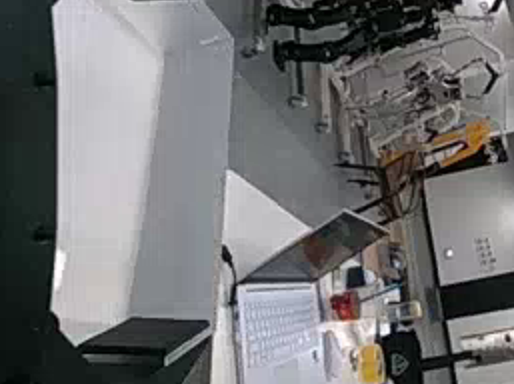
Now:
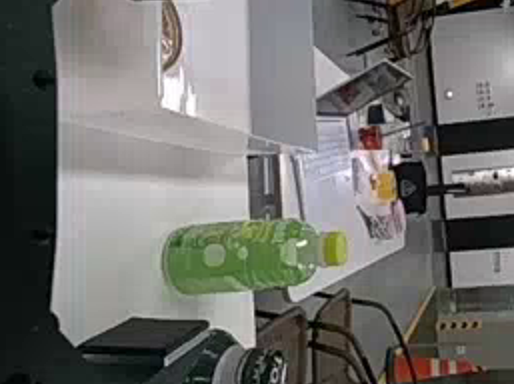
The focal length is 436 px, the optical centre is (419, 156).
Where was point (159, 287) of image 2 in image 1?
out of view
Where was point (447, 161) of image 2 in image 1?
[453, 325]
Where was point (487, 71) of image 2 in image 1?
[483, 226]
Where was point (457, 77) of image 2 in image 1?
[454, 235]
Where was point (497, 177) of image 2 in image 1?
[509, 339]
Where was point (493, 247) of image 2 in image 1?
out of view
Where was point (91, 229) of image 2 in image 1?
out of view
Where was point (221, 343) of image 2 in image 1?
out of view
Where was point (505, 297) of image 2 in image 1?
out of view
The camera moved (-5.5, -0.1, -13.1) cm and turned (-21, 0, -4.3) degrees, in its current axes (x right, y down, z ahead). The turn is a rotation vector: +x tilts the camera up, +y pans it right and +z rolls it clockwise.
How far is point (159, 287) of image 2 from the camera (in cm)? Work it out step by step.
Same point in image 1: out of view, so can't triangulate
Depth ≈ 36.4 cm
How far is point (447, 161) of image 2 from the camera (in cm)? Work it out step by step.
Same point in image 1: (453, 325)
Lens distortion: small
Without the rotation = (453, 325) rotated by (21, 0, 4.3) degrees = (445, 159)
Disparity in x = 445 − 447 = -2 px, too small to triangulate
Depth ≈ 782.4 cm
